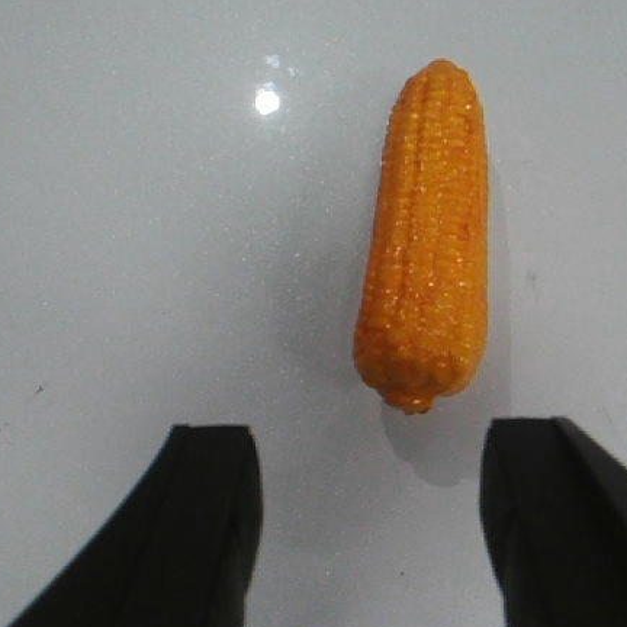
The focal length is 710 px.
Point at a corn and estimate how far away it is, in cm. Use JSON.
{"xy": [421, 328], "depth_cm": 23.2}
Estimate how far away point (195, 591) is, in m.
0.08
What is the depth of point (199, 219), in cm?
30.2
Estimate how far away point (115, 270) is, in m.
0.30
